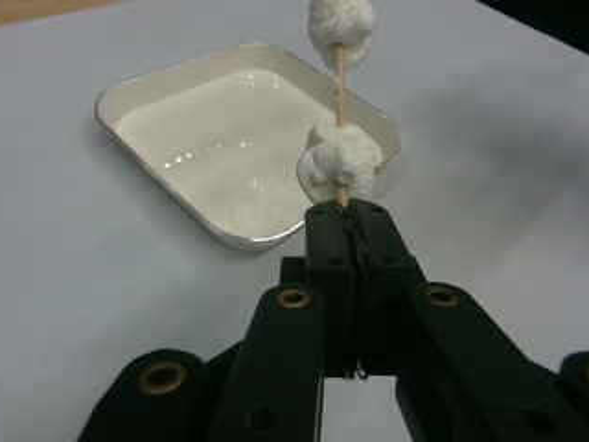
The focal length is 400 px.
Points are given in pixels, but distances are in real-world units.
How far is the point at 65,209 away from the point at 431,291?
0.200 meters

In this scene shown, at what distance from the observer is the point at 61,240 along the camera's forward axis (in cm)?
19.8

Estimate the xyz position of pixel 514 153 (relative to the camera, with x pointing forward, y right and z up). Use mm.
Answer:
(299, 168, 51)

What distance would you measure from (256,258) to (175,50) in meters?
0.205

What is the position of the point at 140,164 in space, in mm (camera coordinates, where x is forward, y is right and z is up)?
(215, -82, 30)

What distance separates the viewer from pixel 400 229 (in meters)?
0.234

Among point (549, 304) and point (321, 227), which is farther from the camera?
point (549, 304)

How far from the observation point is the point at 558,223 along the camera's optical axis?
25.8 cm

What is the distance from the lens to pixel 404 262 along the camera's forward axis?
0.256 feet

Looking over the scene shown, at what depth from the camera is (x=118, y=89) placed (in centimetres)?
25.0

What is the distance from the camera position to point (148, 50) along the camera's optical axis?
31.4 centimetres

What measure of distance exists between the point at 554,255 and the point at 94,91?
12.47 inches

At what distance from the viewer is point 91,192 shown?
21.9cm

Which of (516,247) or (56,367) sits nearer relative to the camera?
(56,367)

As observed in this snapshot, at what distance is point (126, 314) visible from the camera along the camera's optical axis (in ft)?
0.589

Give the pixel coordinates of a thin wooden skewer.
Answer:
(339, 80)

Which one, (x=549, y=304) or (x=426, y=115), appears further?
(x=426, y=115)
